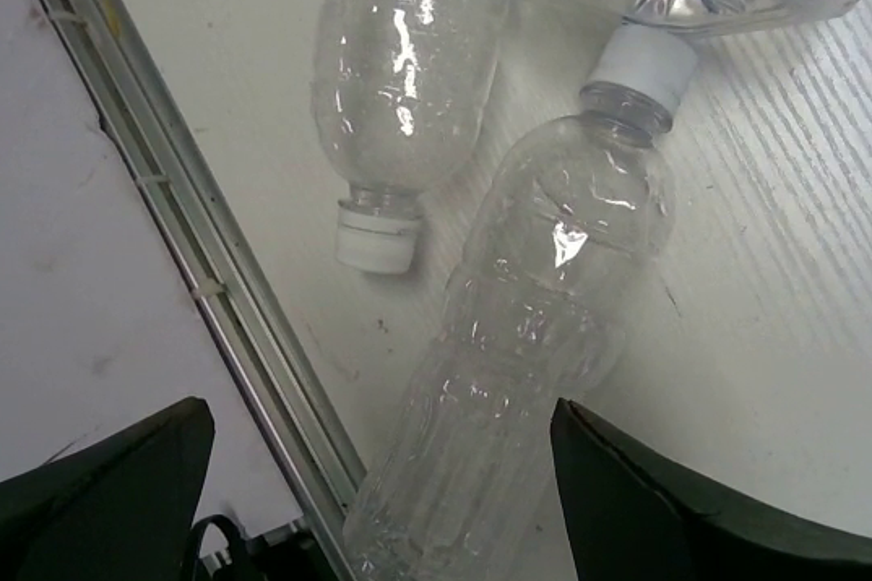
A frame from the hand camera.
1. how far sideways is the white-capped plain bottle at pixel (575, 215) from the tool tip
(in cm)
6.3 right
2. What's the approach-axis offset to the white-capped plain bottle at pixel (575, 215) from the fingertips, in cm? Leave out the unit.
8.9
